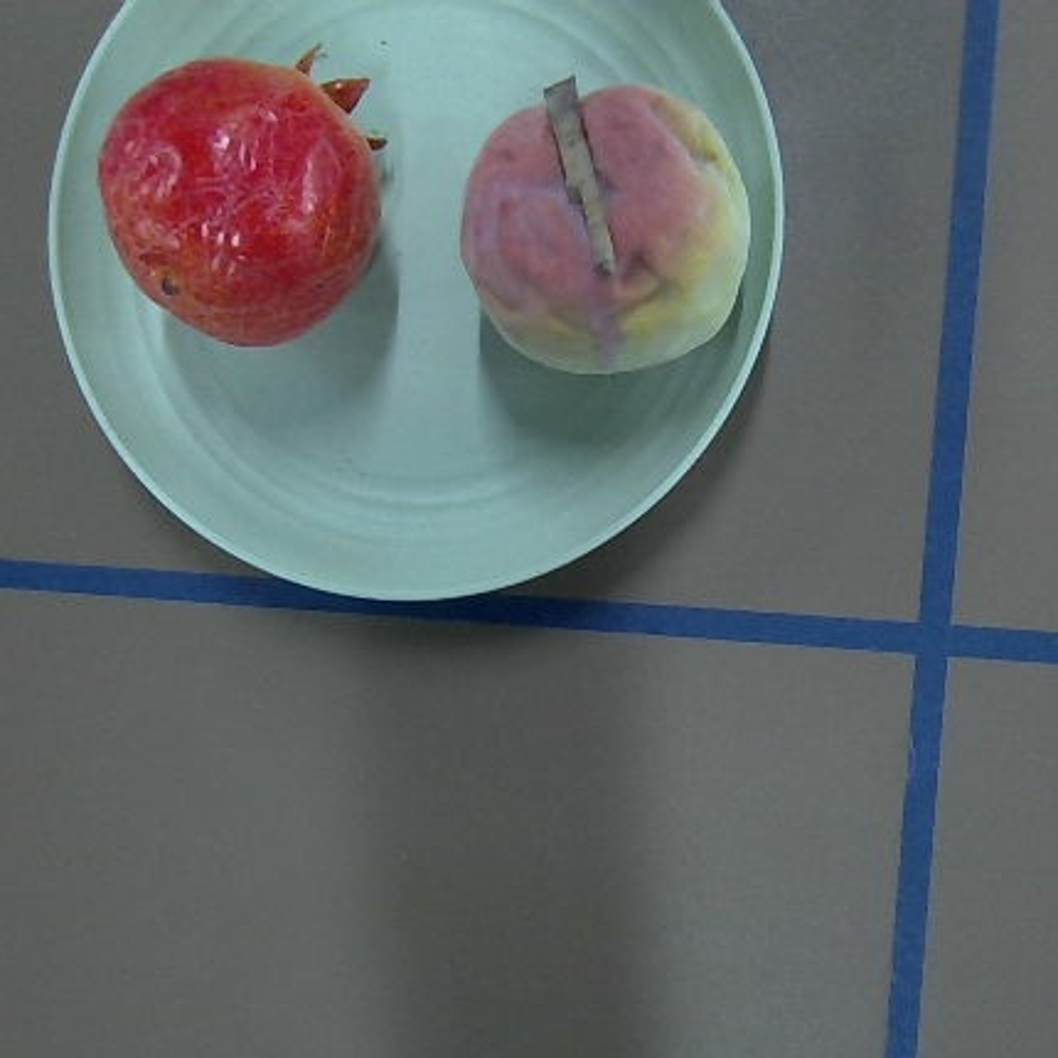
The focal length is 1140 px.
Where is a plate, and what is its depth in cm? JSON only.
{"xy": [377, 456], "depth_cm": 37.3}
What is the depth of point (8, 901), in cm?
39.8
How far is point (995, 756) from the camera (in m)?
0.363
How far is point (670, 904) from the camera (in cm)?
37.5
